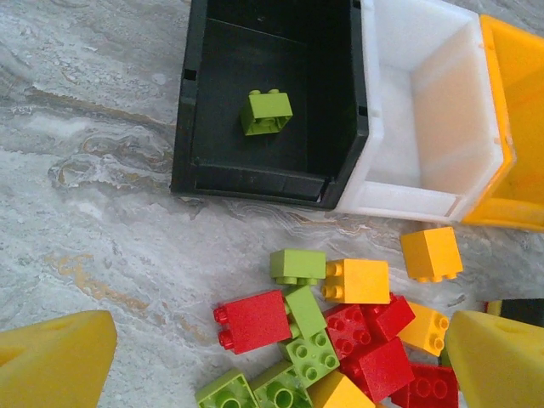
> Scanning the photo from its left edge to its right, does the centre come before or after the white bin at x=431, y=156?
Before.
> Splitting the image down the middle, would the right piece hold more or less of the white bin at x=431, y=156 than the left piece?
More.
> Would the orange-yellow brick at x=354, y=280 get closer to the centre if the camera's view shifted right?
Yes.
